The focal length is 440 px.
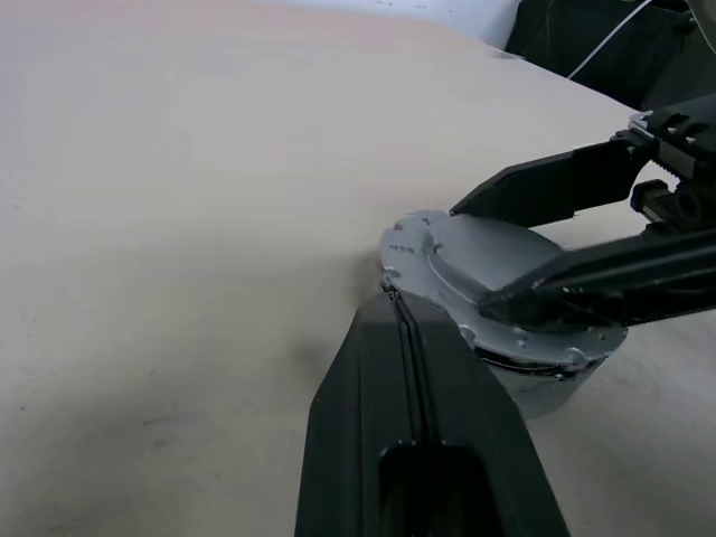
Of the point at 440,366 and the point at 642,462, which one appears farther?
the point at 642,462

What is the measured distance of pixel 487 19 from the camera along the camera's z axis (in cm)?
83.2

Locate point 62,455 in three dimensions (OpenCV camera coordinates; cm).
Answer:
(-7.2, 4.5, 10.6)

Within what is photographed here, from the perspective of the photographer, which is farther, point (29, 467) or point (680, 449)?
point (680, 449)

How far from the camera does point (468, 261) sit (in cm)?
14.4

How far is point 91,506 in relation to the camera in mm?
99

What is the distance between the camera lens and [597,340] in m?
0.131

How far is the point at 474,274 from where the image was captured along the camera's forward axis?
0.135 meters

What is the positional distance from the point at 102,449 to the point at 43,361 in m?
0.035

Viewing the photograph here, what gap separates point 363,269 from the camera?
19.0 centimetres

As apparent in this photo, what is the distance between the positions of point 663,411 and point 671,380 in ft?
0.072

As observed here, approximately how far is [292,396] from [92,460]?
2.06 inches

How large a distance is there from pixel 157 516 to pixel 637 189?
0.190 meters

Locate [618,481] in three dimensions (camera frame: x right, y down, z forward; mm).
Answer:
(79, 64, 134)

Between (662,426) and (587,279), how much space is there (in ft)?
0.281

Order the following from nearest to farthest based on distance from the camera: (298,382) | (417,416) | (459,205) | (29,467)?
(417,416) → (29,467) → (298,382) → (459,205)

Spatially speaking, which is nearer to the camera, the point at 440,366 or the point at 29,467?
the point at 440,366

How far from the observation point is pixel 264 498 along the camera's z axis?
10.8 centimetres

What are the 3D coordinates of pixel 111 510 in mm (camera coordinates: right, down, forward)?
(-56, 54, 99)

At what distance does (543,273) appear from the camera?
0.398 ft

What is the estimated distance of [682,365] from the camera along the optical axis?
0.189 m

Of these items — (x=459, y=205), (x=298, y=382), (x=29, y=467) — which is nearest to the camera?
(x=29, y=467)
